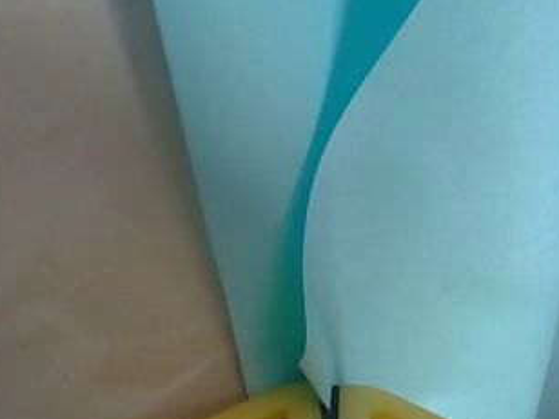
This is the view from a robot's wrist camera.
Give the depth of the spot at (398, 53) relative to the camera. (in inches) 3.3 inches
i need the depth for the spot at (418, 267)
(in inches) 3.8 inches
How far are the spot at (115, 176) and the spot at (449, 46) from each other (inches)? 1.7 inches
